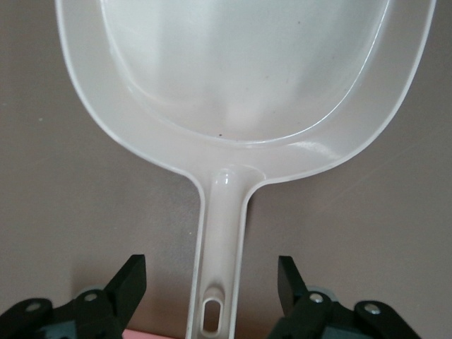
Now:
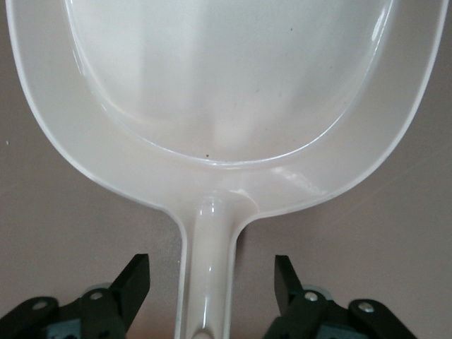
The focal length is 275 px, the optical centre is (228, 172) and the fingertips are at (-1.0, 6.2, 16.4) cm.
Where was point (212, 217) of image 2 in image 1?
[225, 187]
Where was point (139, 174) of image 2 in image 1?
[162, 147]
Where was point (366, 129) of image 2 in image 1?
[363, 111]
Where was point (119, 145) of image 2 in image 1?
[143, 122]
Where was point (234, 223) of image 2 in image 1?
[245, 189]
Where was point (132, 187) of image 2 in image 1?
[157, 157]
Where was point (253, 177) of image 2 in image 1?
[261, 154]
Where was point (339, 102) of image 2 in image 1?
[340, 88]
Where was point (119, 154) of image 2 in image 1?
[143, 129]
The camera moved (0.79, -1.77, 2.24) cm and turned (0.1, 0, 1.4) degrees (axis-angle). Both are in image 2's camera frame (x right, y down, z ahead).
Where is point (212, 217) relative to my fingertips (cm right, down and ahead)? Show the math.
Match in image 1: (225, 187)
Lens distortion: small
Without the rotation = (225, 187) rotated by (-0.1, 0, -1.4) degrees = (225, 188)
Disparity in y = 188 - 217 = -29 px
Pixels from centre = 188 - 172 = 16 px
Depth = (focal length × move down - pixels from centre × move ahead) / disparity = (275 × (-1.77) - 16 × 2.24) / (-29) = (-486.75 - 35.84) / (-29) = -522.59 / (-29) = 18.0 cm
Right of the camera = (x - centre x) × depth / focal length = (212 - 228) × 18.0 / 275 = -1.0 cm
Down from the camera = (y - centre y) × depth / focal length = (217 - 172) × 18.0 / 275 = 2.9 cm
Offset = (right, down, depth) - fingertips = (-1.0, 2.9, 18.0) - (-1.0, 6.2, 16.4) = (0.0, -3.3, 1.6) cm
If I closed now, would that point be between the fingertips? no
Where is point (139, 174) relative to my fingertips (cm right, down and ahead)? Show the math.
Match in image 1: (162, 147)
Lens distortion: small
Without the rotation = (162, 147) rotated by (-0.1, 0, -1.4) degrees = (161, 149)
Disparity in y = 149 - 174 = -25 px
Pixels from centre = 149 - 172 = -23 px
Depth = (focal length × move down - pixels from centre × move ahead) / disparity = (275 × (-1.77) - (-23) × 2.24) / (-25) = (-486.75 - (-51.52)) / (-25) = -435.23 / (-25) = 17.4 cm
Right of the camera = (x - centre x) × depth / focal length = (139 - 228) × 17.4 / 275 = -5.6 cm
Down from the camera = (y - centre y) × depth / focal length = (174 - 172) × 17.4 / 275 = 0.1 cm
Offset = (right, down, depth) - fingertips = (-5.6, 0.1, 17.4) - (-1.0, 6.2, 16.4) = (-4.6, -6.1, 1.0) cm
If I closed now, would that point be between the fingertips? no
